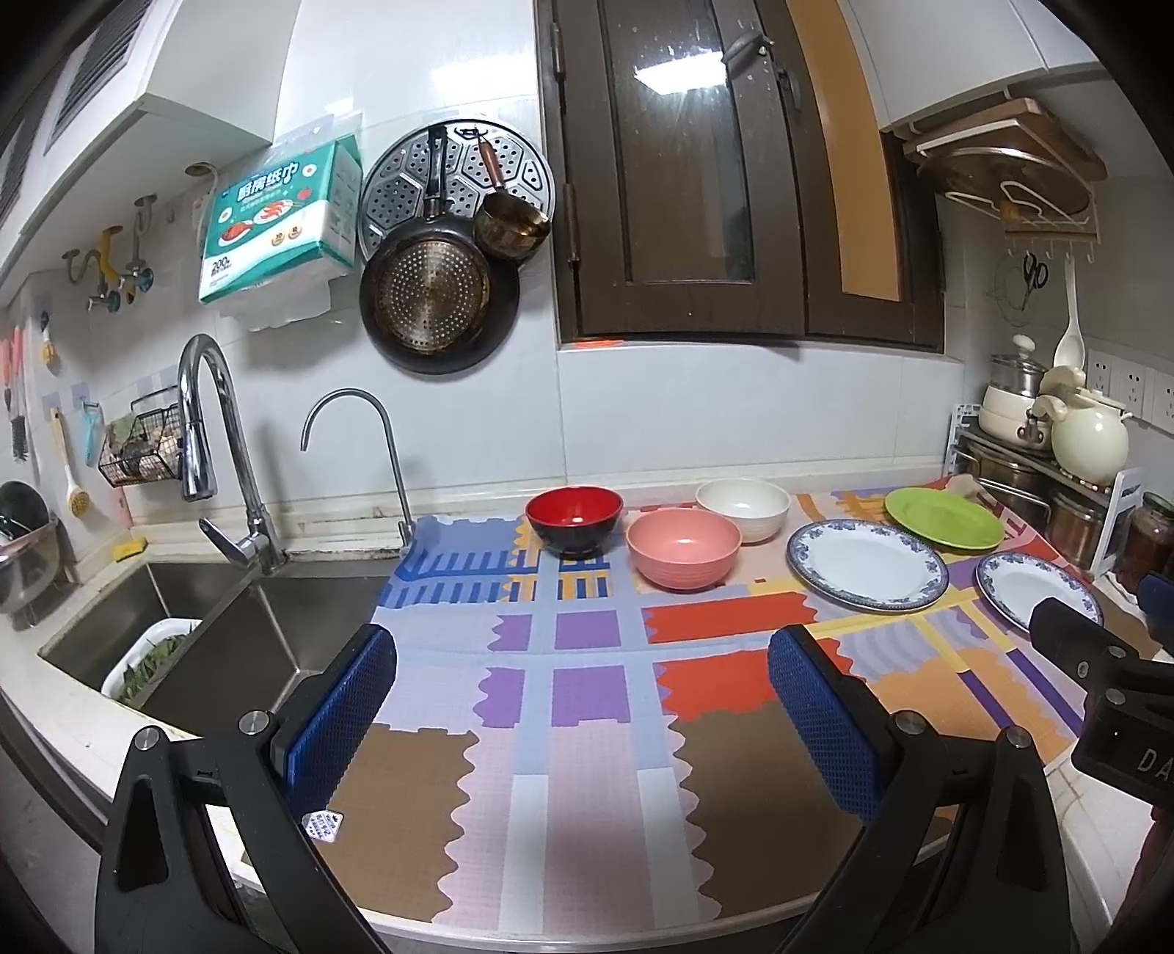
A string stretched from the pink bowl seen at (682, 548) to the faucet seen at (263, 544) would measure 58.5 cm.
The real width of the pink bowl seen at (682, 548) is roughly 11.9 cm.
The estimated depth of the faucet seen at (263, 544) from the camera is 54.0 cm.
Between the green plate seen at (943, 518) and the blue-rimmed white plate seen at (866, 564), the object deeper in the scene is the green plate.
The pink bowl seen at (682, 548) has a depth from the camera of 50.5 cm.
